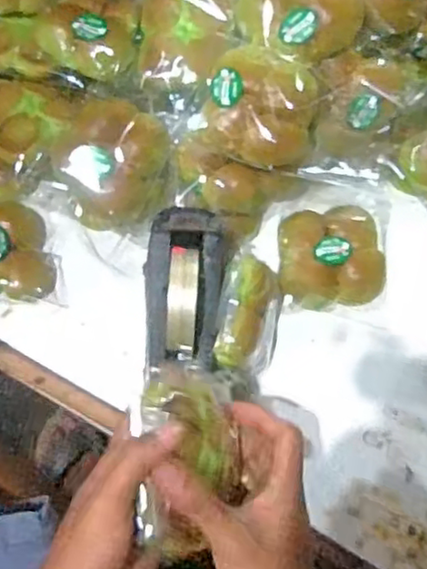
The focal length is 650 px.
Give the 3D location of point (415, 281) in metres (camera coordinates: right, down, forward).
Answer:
(0.211, -0.005, 0.705)

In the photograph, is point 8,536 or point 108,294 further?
point 108,294

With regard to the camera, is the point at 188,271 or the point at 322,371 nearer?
the point at 188,271

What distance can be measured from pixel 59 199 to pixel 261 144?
24.2cm

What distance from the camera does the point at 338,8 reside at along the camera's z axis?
0.625 metres

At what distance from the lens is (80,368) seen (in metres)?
0.669

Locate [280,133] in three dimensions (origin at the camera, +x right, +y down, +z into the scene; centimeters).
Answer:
(6.2, -14.3, 61.0)

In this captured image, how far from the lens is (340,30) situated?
0.629 meters

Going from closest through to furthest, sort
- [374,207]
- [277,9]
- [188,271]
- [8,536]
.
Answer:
[8,536]
[188,271]
[277,9]
[374,207]

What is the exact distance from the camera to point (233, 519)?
395 mm

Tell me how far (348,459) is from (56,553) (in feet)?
1.211

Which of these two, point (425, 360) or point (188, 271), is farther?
point (425, 360)

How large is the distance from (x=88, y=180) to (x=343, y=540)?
0.422 meters

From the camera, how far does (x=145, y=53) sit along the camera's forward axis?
2.189 ft

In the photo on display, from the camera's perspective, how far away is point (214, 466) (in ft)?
1.469

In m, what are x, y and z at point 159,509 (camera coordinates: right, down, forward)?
(-0.033, 0.134, 0.395)

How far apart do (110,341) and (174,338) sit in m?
0.134

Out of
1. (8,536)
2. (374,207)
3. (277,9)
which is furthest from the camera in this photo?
(374,207)

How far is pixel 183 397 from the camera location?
1.409 feet

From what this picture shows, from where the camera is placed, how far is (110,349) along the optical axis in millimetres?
688

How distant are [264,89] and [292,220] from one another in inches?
6.11

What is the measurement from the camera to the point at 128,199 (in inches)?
25.55

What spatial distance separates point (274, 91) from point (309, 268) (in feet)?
0.611
